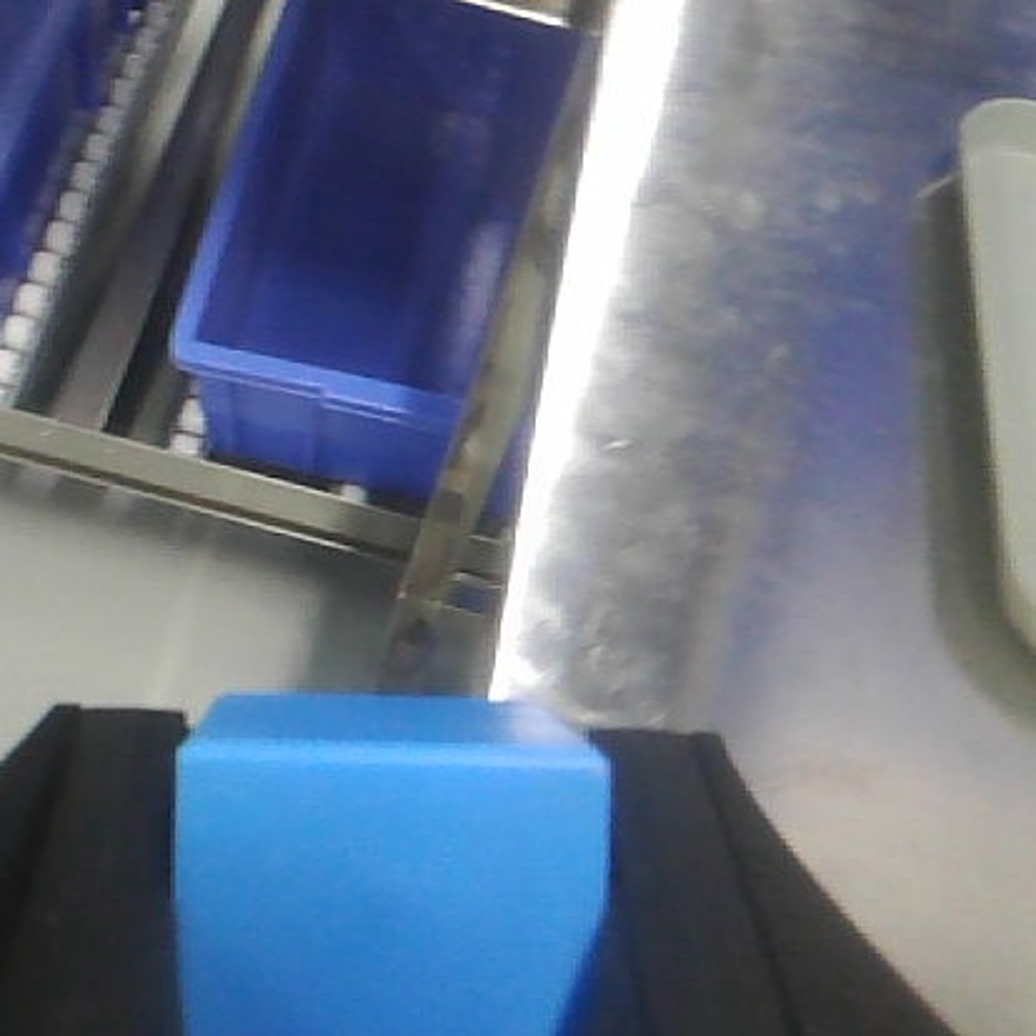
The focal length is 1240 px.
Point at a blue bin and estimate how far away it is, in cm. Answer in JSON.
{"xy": [339, 304], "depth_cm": 107.8}
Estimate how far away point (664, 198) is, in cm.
42.3
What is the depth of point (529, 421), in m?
0.36
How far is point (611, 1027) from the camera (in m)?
0.09
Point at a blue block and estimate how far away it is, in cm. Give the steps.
Position in the image: (394, 859)
Edge pixels: (182, 943), (592, 949)
Apparent size = sqrt((592 - 182)^2 + (949 - 943)^2) = 410 px
True size: about 3.1 cm
Distance from the camera = focal length * true size / apparent size = 1240 * 3.1 / 410 = 9.4 cm
